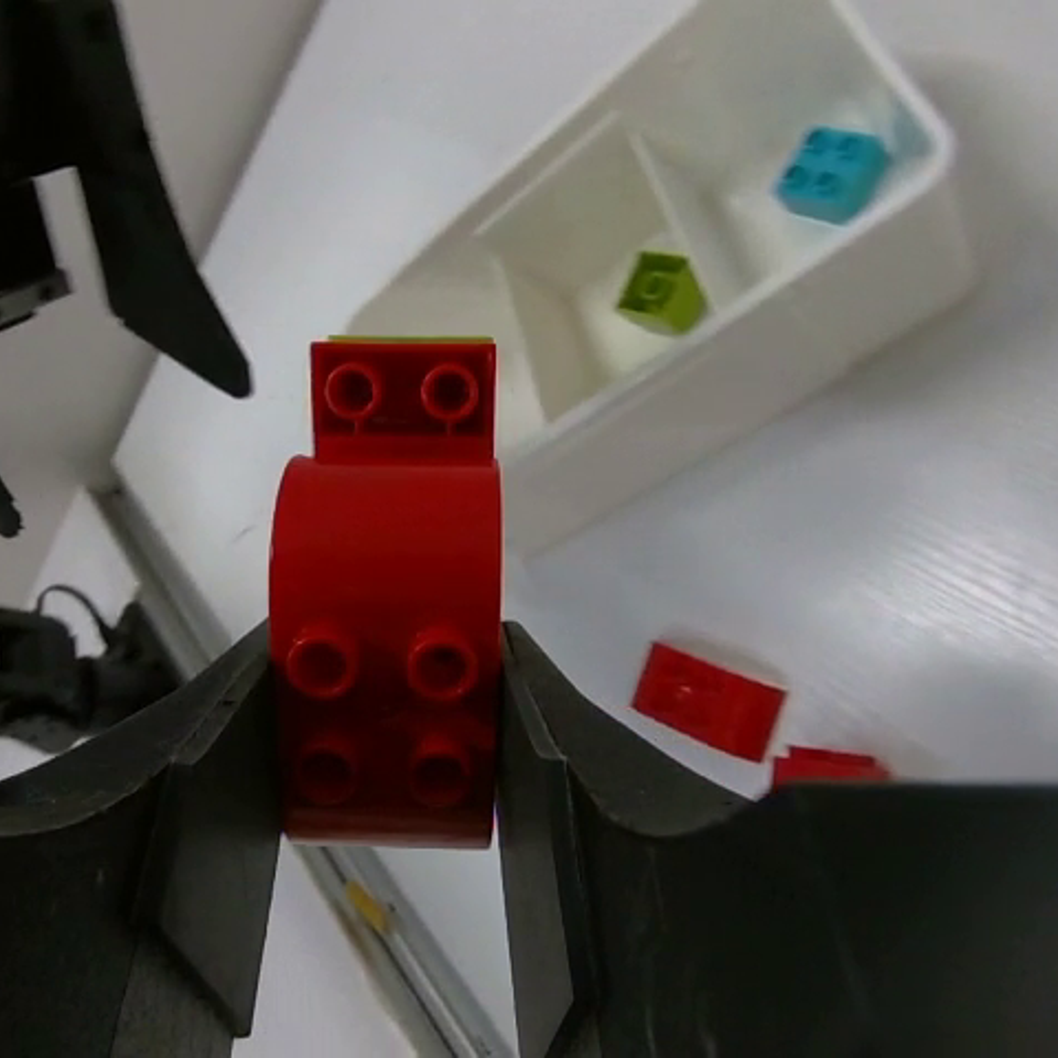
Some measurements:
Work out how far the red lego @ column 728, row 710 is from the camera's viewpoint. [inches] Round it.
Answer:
14in
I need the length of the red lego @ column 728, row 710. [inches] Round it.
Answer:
2in
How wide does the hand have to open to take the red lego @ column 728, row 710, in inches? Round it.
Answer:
1in
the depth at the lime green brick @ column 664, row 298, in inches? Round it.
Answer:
16in
